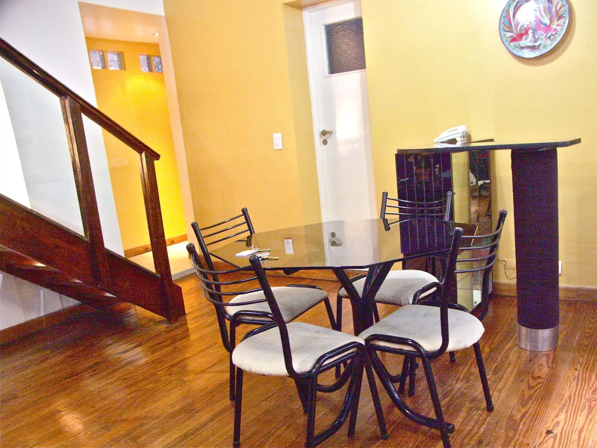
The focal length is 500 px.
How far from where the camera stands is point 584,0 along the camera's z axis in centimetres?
283

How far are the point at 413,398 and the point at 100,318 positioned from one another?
252cm

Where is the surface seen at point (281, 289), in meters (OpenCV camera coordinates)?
(-0.08, 0.33, 2.53)

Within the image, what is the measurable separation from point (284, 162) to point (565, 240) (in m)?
2.20

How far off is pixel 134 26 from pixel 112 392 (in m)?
3.49

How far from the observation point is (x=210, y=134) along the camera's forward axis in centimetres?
467

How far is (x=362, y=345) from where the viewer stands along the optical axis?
1794 mm

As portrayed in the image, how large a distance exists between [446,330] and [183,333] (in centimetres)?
204

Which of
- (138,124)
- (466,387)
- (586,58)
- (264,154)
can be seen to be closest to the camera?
(466,387)

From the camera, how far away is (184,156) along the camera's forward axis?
4891 millimetres

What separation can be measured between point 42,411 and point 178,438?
83 centimetres

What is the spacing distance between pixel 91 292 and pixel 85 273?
0.60 m

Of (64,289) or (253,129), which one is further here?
(253,129)

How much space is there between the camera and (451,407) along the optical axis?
2127 mm

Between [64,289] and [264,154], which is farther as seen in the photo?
[264,154]

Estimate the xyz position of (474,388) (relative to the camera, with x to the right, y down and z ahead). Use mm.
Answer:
(788, 738, 2266)

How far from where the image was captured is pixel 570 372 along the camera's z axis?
2.31 m

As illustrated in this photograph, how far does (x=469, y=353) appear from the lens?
2.64 meters

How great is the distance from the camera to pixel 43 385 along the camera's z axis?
275 centimetres

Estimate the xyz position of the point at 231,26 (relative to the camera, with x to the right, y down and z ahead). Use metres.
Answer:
(-0.57, -1.68, 4.29)

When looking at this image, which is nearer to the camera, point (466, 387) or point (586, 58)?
point (466, 387)

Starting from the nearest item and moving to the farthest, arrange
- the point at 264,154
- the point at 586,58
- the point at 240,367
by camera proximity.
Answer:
the point at 240,367, the point at 586,58, the point at 264,154

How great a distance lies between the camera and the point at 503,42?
10.2 ft
